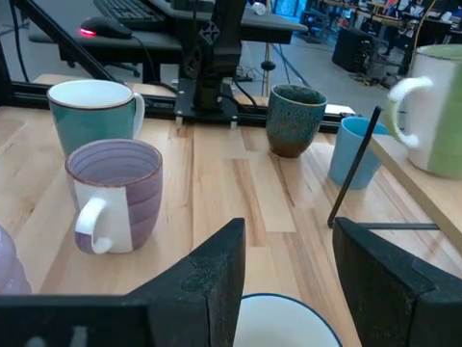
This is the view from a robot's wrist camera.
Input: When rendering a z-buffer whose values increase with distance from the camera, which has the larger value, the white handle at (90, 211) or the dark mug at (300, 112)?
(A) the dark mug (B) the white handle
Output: (A)
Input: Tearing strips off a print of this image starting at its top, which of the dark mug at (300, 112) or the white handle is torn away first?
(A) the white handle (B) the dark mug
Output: (B)
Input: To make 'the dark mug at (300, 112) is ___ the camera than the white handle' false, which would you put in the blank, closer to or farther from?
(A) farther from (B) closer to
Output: (B)
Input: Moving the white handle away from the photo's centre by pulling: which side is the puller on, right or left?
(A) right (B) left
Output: (B)
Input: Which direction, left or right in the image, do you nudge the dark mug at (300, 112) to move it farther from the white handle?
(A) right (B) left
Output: (A)
